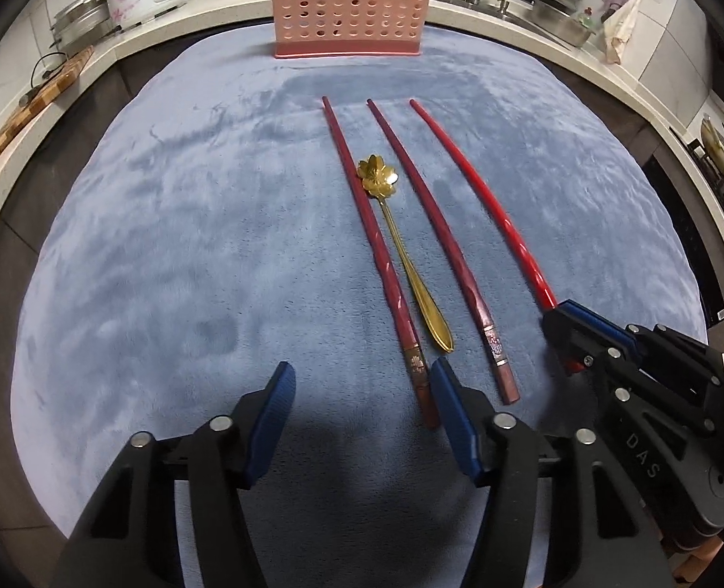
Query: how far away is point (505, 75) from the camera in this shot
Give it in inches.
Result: 10.9 inches
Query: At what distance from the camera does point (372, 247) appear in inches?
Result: 5.9 inches
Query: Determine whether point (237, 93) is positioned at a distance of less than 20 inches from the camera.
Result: Yes
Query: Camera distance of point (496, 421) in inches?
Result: 2.9 inches
